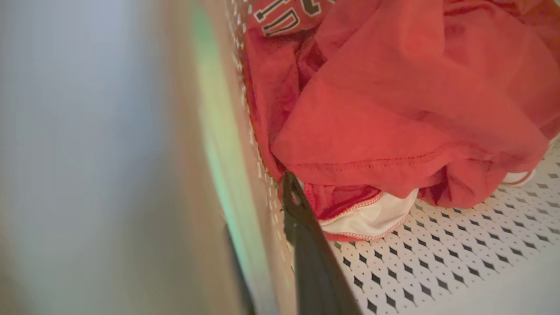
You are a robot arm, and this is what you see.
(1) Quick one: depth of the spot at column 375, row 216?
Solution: 207 mm.
